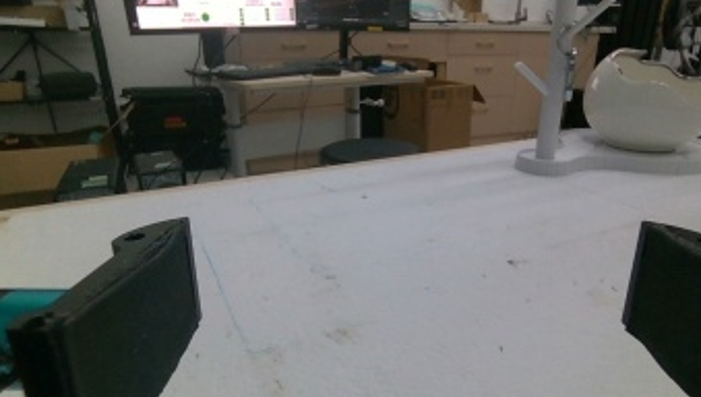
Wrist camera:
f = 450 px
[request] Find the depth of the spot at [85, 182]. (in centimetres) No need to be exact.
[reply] 116 cm.
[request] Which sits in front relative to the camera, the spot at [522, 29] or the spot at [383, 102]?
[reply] The closer one is the spot at [383, 102].
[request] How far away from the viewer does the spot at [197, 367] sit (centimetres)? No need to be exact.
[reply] Roughly 20 cm.
